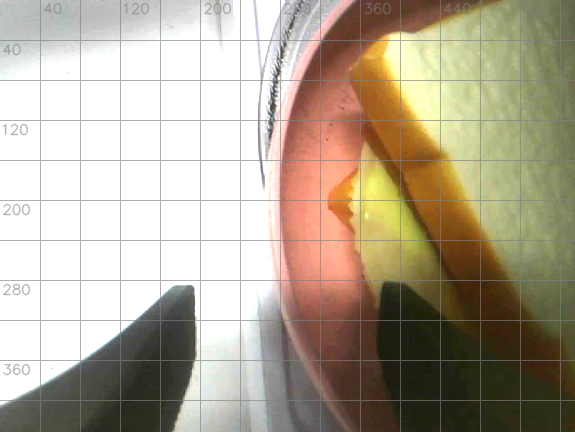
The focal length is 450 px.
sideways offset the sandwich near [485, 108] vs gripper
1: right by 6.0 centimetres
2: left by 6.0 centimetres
1
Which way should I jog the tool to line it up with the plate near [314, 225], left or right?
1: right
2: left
1
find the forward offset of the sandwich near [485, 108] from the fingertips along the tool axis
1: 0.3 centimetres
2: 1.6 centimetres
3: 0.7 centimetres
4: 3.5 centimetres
4
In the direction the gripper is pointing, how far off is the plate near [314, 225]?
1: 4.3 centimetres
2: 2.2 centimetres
1
